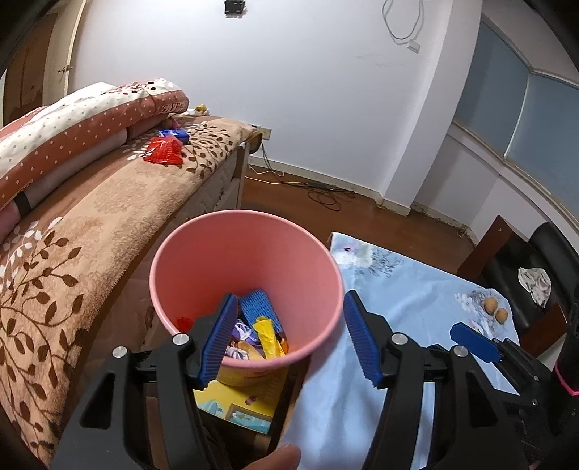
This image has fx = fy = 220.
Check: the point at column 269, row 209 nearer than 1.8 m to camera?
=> yes
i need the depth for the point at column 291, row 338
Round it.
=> 0.4 m
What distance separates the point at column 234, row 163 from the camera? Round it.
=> 0.8 m
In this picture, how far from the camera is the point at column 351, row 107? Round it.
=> 1.4 m
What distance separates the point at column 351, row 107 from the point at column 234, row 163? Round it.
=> 1.1 m
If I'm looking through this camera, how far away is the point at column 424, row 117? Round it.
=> 1.2 m
